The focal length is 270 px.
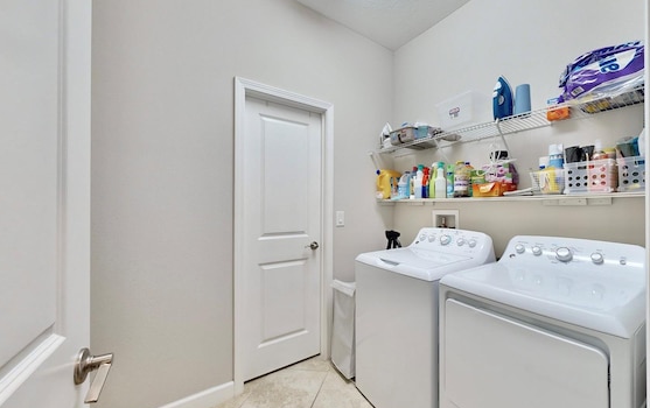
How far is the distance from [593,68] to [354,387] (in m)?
2.20

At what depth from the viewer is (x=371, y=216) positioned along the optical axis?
241 cm

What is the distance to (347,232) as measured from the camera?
2.27 metres

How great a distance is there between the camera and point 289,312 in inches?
80.7

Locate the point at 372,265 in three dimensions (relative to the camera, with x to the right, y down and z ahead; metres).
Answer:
(0.29, 0.37, 1.58)

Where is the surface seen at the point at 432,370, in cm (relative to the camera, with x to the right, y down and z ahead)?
(52, 80, 125)

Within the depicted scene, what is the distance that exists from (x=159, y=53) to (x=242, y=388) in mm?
2108

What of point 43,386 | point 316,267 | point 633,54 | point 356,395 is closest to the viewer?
point 43,386

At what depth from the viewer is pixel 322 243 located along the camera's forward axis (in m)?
2.17

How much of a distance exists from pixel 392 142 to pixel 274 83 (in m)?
0.99

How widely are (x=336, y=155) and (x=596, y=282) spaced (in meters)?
1.70

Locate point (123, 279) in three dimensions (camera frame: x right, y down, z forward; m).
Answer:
(-1.04, 0.39, 1.42)

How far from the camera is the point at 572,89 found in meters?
1.20

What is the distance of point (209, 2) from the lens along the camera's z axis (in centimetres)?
168

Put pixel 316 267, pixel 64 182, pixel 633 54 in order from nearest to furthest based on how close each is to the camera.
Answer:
1. pixel 64 182
2. pixel 633 54
3. pixel 316 267

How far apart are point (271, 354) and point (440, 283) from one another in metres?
1.40

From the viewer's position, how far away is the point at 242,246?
1.78 metres

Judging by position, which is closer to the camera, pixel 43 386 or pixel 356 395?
pixel 43 386

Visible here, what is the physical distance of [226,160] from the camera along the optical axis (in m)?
1.73

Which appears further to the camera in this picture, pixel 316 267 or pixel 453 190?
pixel 316 267

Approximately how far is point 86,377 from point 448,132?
2.05 m

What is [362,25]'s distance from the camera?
2221 millimetres
